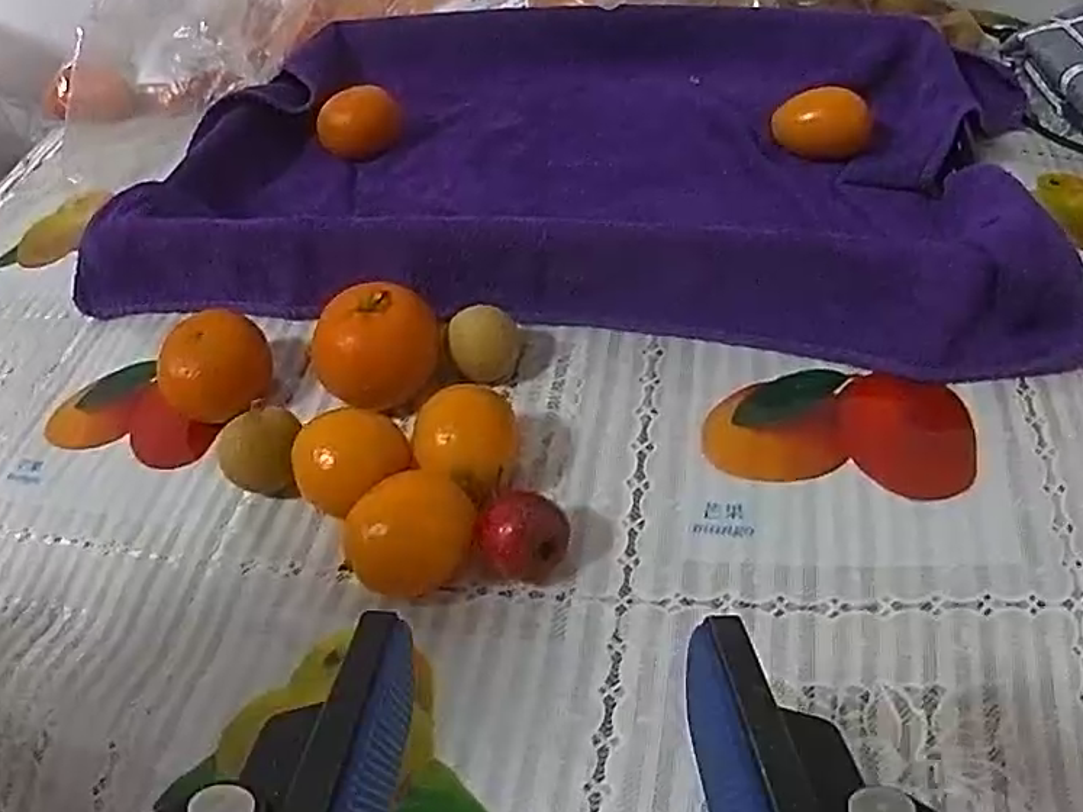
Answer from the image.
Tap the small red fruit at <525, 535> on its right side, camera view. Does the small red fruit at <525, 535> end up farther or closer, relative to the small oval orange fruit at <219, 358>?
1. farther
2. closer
2. closer
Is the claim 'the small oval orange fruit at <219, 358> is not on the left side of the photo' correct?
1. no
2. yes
1. no
